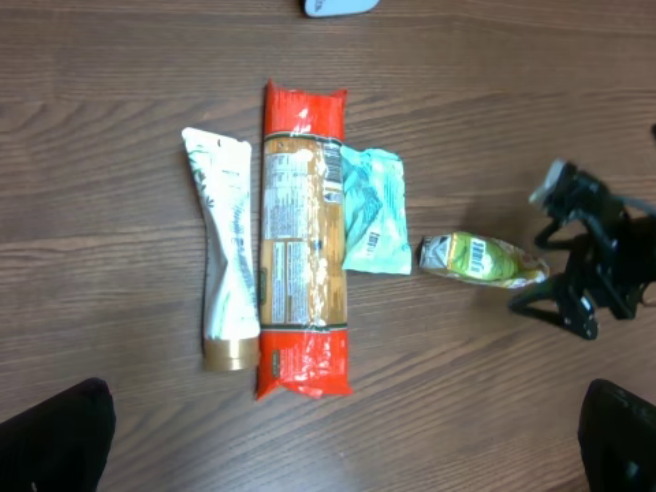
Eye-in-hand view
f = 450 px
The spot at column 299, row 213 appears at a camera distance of 16.3 inches.
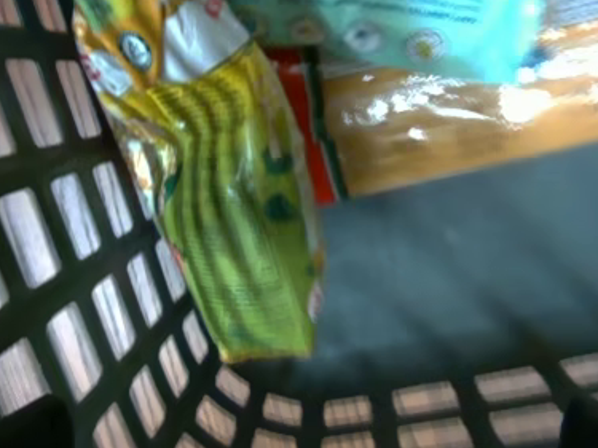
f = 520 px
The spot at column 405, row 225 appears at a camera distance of 8.8 inches.
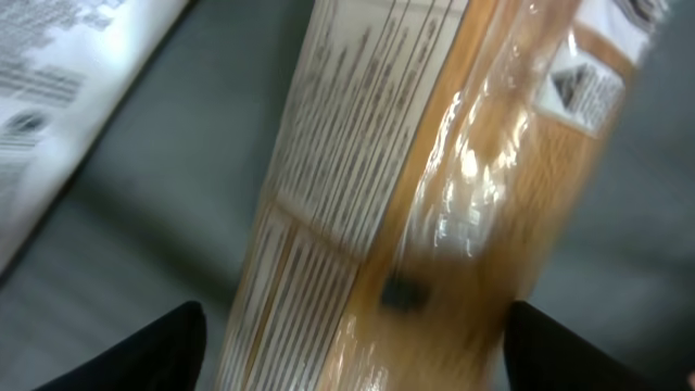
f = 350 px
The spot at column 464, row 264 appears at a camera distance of 3.0 inches.
